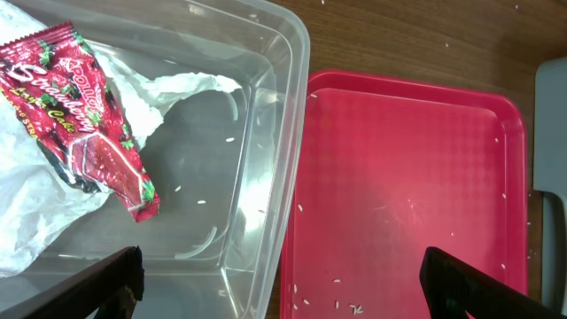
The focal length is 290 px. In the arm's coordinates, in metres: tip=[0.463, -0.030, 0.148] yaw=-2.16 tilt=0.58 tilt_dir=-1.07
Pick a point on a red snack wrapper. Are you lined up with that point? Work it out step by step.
Red snack wrapper: pixel (54, 87)
Where the gripper would land: (229, 210)
Gap right in the picture ≈ -0.115 m
Gap up in the picture ≈ 0.083 m
Picture right, in the arm's axes = (cos(yaw), sin(yaw)) = (cos(-2.16), sin(-2.16)) = (-0.556, -0.831)
Picture up, in the arm's axes = (-sin(yaw), cos(yaw)) = (0.831, -0.556)
Move = gap right × picture right + gap up × picture up = -0.115 × (-0.556, -0.831) + 0.083 × (0.831, -0.556) = (0.133, 0.049) m
Target = tip + move = (0.463, -0.030) + (0.133, 0.049) = (0.596, 0.019) m
Length of the move = √(0.133² + 0.049²) = 0.142 m
Lined up (within 0.02 m)? 0.142 ≥ 0.02, so no
